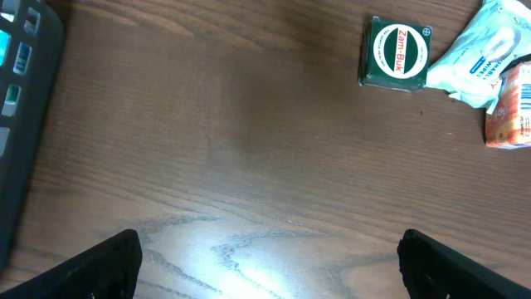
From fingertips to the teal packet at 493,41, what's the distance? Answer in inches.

12.3 inches

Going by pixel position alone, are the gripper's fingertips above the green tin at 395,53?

no

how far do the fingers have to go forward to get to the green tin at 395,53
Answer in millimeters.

210 millimeters

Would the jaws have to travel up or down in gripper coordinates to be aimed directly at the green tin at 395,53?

up

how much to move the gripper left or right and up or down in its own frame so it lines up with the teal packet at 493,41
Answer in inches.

right by 8.8 inches / up by 2.1 inches

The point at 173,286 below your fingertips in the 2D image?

yes

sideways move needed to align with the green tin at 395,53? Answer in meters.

right by 0.126 meters

